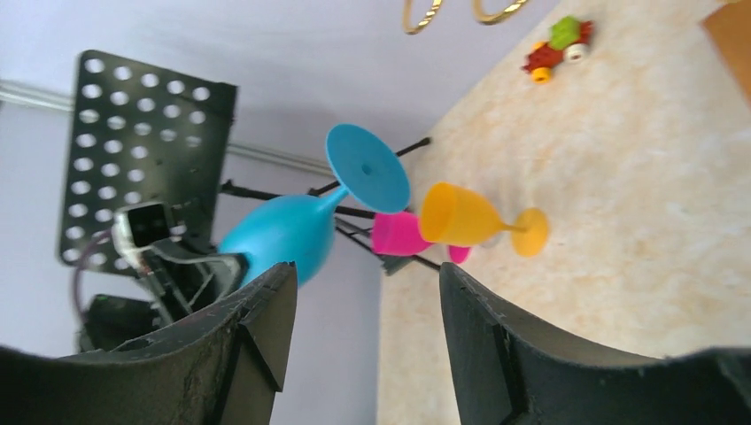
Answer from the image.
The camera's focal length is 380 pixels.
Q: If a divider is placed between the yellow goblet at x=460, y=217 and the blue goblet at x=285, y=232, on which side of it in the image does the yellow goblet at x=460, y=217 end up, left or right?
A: right
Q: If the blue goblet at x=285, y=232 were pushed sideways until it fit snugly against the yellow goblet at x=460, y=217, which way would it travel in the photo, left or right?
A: right
